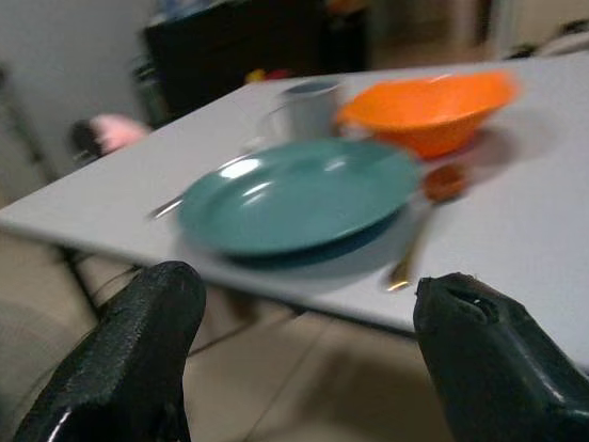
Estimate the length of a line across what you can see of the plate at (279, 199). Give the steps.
True size ≈ 23.5 cm
Endpoints: (179, 222), (420, 169)
Apparent size = √((420 − 179)² + (222 − 169)²) = 247 px
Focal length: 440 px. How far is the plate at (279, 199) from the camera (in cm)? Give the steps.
Depth = focal length × true size ÷ apparent size = 440 × 23.5 ÷ 247 = 41.9 cm
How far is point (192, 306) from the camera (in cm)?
9.0
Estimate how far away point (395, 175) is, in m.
0.407
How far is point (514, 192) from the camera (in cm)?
39.7
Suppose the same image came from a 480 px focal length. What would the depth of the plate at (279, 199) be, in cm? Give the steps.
Depth = focal length × true size ÷ apparent size = 480 × 23.5 ÷ 247 = 45.7 cm
